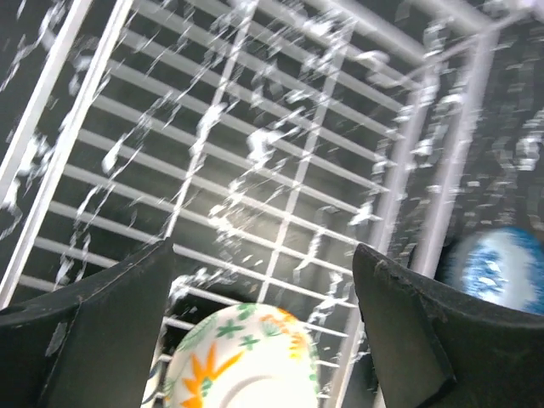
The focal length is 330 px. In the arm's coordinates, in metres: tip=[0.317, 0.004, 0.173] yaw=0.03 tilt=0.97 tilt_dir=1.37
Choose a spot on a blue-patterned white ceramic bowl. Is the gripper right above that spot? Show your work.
Blue-patterned white ceramic bowl: pixel (495, 265)
Where the gripper would land: (209, 236)
Gap right in the image: about 0.316 m
Gap up in the image: about -0.034 m
Image right, in the arm's axes = (cos(yaw), sin(yaw)) = (cos(0.03), sin(0.03)) = (1.000, 0.030)
Image up, in the arm's axes = (-sin(yaw), cos(yaw)) = (-0.030, 1.000)
Move = gap right * image right + gap up * image up = 0.316 * (1.000, 0.030) + (-0.034) * (-0.030, 1.000) = (0.317, -0.025) m
Target = tip + move = (0.317, 0.004) + (0.317, -0.025) = (0.634, -0.021) m
Length of the move = sqrt(0.317^2 + (-0.025)^2) = 0.318 m
Lined up (within 0.02 m)? 0.318 >= 0.02, so no
